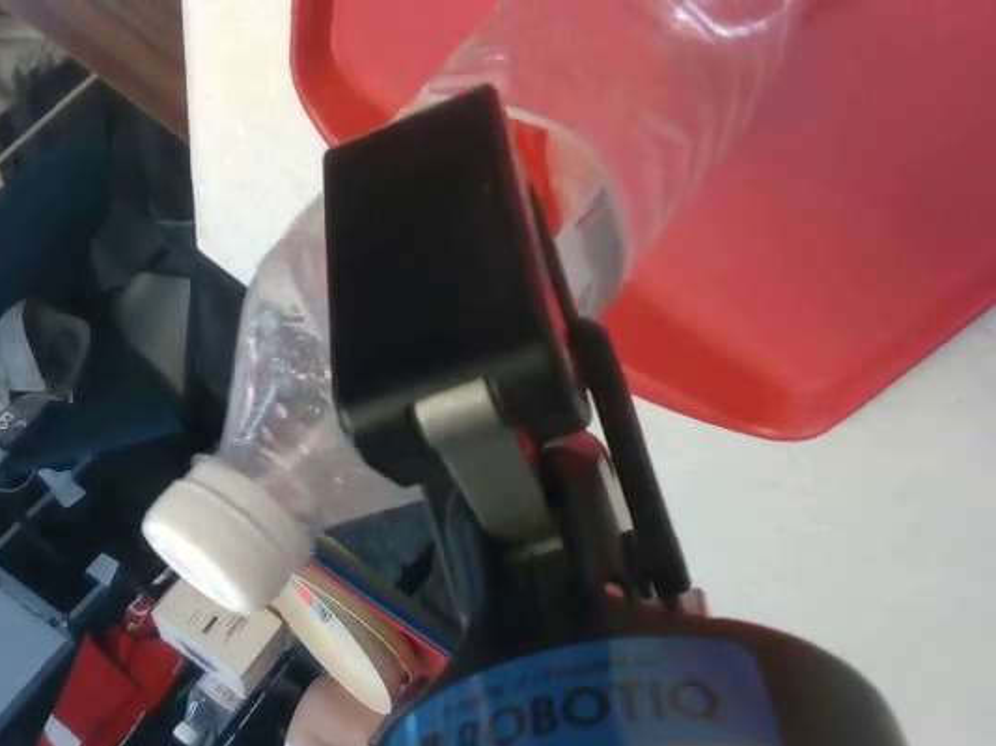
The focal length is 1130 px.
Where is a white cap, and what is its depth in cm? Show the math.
Location: (219, 530)
Opposite edges: (172, 486), (282, 588)
Apparent size = sqrt((282 - 172)^2 + (588 - 486)^2) = 150 px
Physical size: about 3.0 cm
Distance from the camera = focal length * physical size / apparent size = 1130 * 3.0 / 150 = 22.6 cm
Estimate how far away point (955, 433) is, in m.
0.413
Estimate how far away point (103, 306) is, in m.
2.144
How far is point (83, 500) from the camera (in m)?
4.228
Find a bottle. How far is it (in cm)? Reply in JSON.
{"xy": [679, 56], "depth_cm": 24.8}
